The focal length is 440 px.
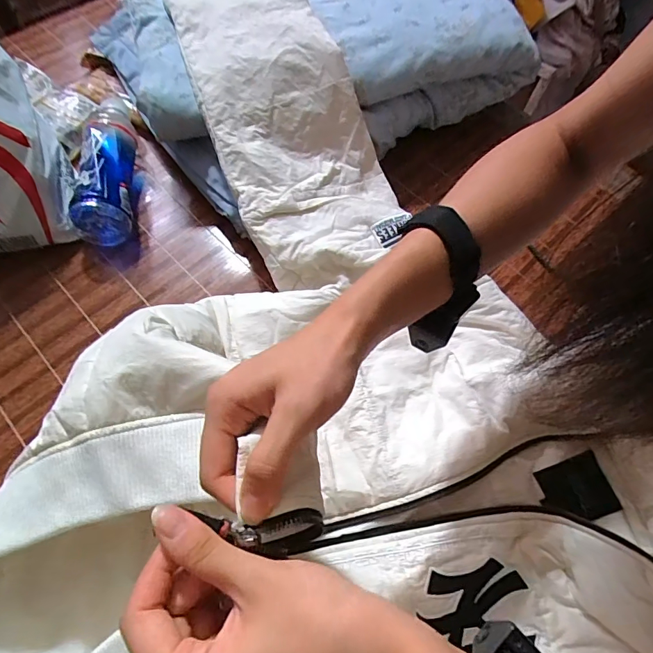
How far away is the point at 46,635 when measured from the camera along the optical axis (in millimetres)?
367

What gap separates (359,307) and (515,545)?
0.289 metres

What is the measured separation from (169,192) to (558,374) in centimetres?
52.7

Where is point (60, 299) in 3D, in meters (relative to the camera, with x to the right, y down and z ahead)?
(-0.319, -0.032, 0.528)

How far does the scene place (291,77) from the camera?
1.651 feet

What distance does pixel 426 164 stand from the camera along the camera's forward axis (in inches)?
23.71

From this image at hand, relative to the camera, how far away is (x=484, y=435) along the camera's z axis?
1.406ft

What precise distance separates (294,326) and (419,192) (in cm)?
27.4

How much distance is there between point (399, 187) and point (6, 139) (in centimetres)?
45.9

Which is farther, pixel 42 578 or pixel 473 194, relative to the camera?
pixel 42 578

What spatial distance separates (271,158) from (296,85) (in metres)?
0.088

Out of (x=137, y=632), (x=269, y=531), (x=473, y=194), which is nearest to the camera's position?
(x=137, y=632)

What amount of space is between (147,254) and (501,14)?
53.8cm

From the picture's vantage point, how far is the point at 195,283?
0.540m

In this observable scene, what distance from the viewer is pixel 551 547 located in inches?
15.40

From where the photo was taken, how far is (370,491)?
417 millimetres

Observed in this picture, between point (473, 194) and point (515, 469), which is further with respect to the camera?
point (515, 469)

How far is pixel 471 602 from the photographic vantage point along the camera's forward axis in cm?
39.0

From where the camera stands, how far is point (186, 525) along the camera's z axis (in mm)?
213

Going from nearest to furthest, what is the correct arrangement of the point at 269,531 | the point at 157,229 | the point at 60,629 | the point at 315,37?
the point at 269,531, the point at 60,629, the point at 315,37, the point at 157,229

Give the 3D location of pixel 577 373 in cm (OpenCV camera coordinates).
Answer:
(24.8, 4.6, 43.5)

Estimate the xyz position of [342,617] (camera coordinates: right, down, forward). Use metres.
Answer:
(0.007, 0.127, 0.192)

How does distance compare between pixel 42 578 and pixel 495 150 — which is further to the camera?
pixel 42 578
